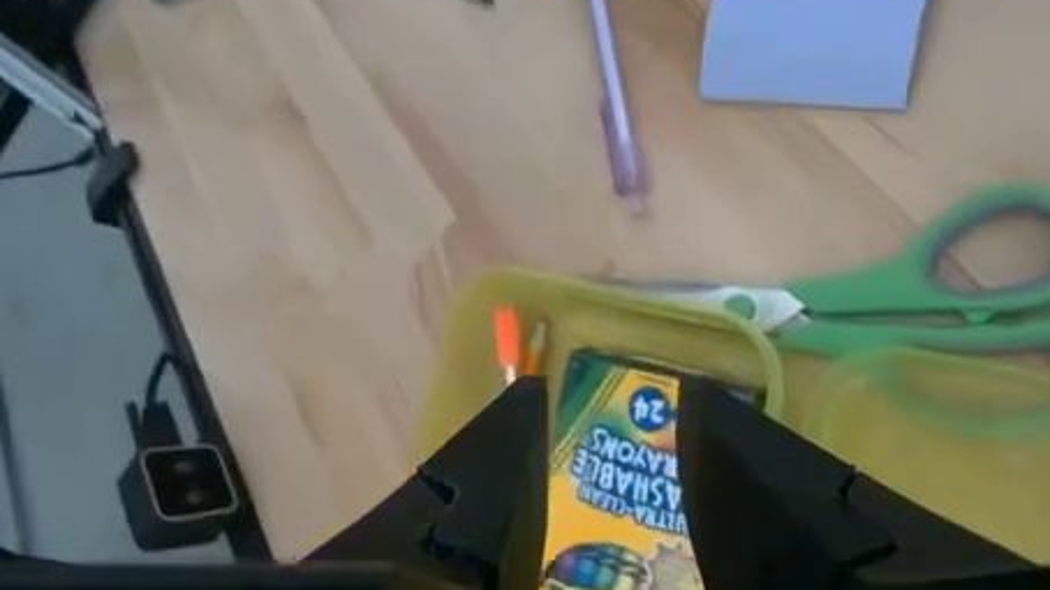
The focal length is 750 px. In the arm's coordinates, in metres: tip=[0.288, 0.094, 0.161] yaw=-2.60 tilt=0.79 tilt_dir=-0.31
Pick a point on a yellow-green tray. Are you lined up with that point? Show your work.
Yellow-green tray: pixel (926, 413)
Going straight down, the gripper lands at: (871, 423)
Error right in the image ≈ 0.017 m
Error up in the image ≈ 0.004 m
Image right, in the arm's axes = (cos(yaw), sin(yaw)) = (cos(-2.60), sin(-2.60)) = (-0.857, -0.516)
Image up, in the arm's axes = (-sin(yaw), cos(yaw)) = (0.516, -0.857)
Move = error right × image right + error up × image up = 0.017 × (-0.857, -0.516) + 0.004 × (0.516, -0.857) = (-0.013, -0.012) m
Target = tip + move = (0.288, 0.094) + (-0.013, -0.012) = (0.275, 0.082) m
Length of the move = √((-0.013)² + (-0.012)²) = 0.018 m
Lined up (within 0.02 m)? 0.018 < 0.02, so yes
